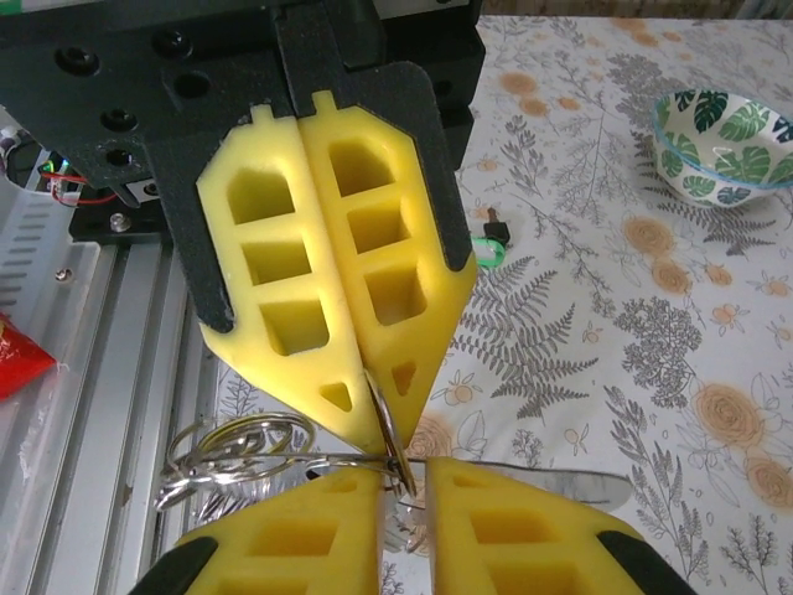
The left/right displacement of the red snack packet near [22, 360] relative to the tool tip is 21.0 centimeters left.
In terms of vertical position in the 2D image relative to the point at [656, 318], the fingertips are further down.
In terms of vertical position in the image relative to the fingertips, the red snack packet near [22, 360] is further up.
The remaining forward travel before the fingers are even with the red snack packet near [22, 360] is 15.9 centimeters.
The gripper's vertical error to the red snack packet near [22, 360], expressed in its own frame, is 7.3 centimeters down.
